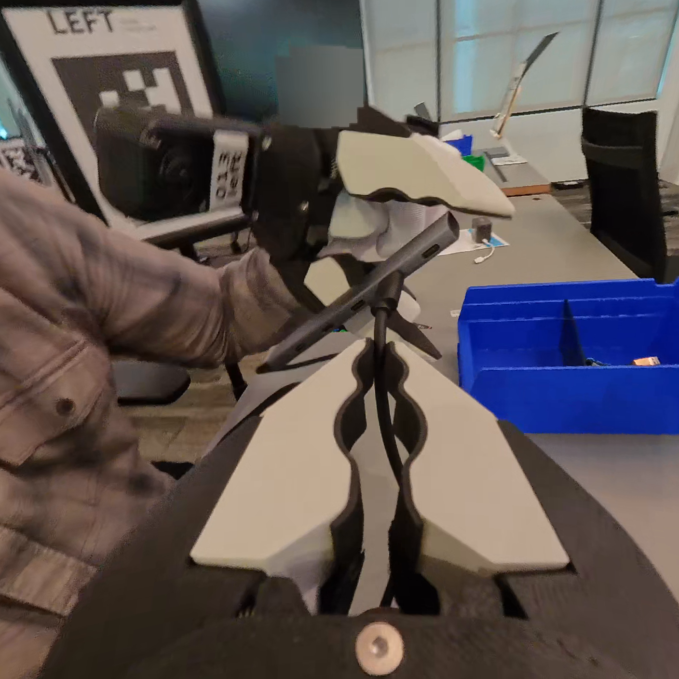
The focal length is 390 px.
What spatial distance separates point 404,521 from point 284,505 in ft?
0.08

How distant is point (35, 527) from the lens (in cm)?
26.5

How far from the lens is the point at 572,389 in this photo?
372 millimetres

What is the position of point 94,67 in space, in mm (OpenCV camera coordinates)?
(-306, -340, 576)

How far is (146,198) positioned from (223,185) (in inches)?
2.05

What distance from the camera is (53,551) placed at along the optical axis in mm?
266

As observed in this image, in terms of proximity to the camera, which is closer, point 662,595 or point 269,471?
point 662,595

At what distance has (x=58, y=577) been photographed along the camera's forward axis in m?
0.26

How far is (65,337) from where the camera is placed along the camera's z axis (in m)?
0.33

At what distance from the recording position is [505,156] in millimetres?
2298

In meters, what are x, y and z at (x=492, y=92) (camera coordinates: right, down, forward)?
(1.687, -2.629, 4.385)

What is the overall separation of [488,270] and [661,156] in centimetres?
488.2

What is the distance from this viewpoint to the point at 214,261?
3.52m

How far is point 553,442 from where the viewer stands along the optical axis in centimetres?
40.7

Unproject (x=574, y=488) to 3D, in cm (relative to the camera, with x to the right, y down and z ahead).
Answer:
(4.7, 3.0, 7.0)

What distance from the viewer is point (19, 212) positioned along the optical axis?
0.35 meters

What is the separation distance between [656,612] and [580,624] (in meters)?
0.01

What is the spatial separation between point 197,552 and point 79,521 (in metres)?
0.31

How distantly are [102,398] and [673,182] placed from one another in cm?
556.0
